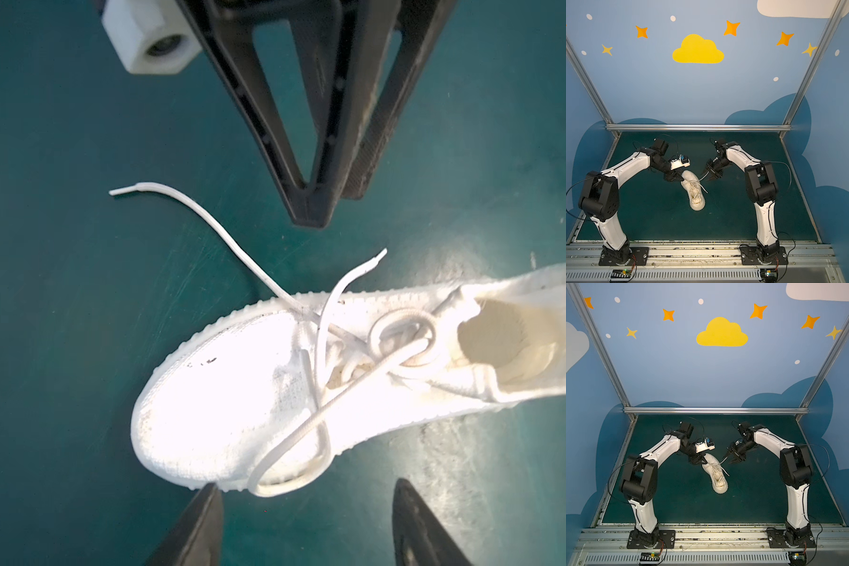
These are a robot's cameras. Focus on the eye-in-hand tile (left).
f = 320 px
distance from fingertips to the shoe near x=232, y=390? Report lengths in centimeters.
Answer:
8.1 cm.
